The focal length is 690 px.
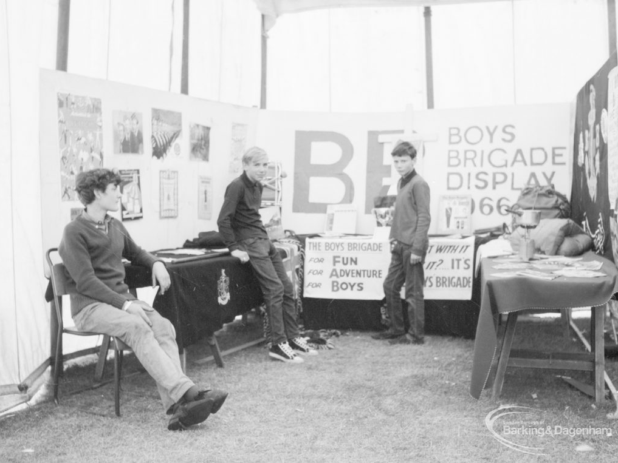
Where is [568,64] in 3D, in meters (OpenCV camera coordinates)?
(2.38, -1.53, 6.30)

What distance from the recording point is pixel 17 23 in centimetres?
384

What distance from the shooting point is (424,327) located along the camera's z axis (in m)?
5.80

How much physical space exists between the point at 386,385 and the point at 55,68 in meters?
3.02

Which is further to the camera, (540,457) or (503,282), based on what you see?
(503,282)

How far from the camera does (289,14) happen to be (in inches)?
276

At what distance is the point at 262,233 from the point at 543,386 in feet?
7.46

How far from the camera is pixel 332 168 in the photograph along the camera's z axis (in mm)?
6699

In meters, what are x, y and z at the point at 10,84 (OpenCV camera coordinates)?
(-1.66, -0.82, 3.82)

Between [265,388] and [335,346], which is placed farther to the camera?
[335,346]

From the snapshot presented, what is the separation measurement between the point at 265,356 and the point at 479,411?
6.29 ft

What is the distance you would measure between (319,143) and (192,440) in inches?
152

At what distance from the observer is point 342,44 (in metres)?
6.87

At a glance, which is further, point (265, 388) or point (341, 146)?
point (341, 146)

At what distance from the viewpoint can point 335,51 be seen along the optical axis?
22.6 ft

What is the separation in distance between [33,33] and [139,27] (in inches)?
54.9

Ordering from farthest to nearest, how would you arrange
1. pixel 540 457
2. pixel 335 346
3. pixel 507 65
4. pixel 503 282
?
pixel 507 65
pixel 335 346
pixel 503 282
pixel 540 457

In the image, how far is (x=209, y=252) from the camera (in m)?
5.00

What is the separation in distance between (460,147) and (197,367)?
3.22 meters

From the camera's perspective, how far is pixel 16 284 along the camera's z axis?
394 cm

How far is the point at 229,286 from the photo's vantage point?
16.1 feet

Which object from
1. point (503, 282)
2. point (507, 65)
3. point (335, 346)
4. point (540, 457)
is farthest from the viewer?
point (507, 65)

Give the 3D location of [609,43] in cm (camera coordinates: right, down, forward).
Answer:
(269, -168, 615)
